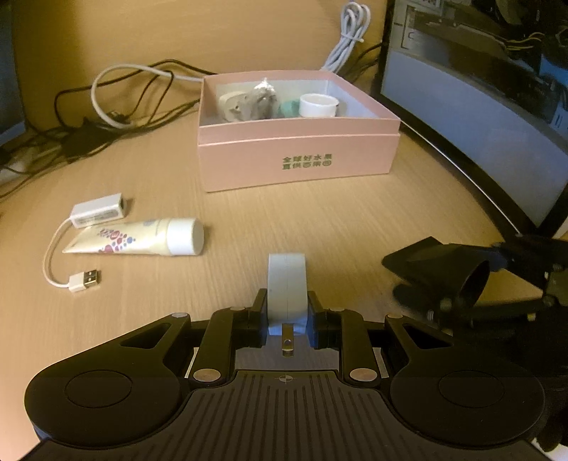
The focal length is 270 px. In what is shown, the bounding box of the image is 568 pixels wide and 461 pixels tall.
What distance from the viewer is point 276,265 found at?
147mm

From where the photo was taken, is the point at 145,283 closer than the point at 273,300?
No

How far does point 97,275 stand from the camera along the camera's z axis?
0.583ft

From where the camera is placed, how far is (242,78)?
0.337 m

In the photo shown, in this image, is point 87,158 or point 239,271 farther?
point 87,158

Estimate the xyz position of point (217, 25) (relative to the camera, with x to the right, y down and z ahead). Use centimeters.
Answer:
(-10.7, -33.3, 31.1)

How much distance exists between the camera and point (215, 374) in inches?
2.35

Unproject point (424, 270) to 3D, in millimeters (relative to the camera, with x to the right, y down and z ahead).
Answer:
(97, 25, 165)

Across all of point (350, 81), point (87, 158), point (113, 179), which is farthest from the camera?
point (350, 81)

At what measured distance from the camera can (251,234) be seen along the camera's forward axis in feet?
0.706

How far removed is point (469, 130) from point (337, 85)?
20.6 cm

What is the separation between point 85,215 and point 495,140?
1.435 feet

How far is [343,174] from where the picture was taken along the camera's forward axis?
0.887ft

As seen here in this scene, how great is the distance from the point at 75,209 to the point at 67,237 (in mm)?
30

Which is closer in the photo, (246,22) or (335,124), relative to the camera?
(335,124)

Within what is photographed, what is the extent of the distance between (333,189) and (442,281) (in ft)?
0.478

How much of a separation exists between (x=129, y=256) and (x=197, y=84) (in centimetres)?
33.1

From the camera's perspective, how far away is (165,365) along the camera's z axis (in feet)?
0.207

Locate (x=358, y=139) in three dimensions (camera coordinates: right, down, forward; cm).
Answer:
(7.1, -9.3, 24.0)

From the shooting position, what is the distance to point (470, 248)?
0.154m

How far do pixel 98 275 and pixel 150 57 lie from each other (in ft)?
1.156

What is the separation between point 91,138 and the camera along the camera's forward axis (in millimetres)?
306

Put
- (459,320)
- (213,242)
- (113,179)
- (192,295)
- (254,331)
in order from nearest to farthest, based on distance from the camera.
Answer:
(254,331) < (459,320) < (192,295) < (213,242) < (113,179)
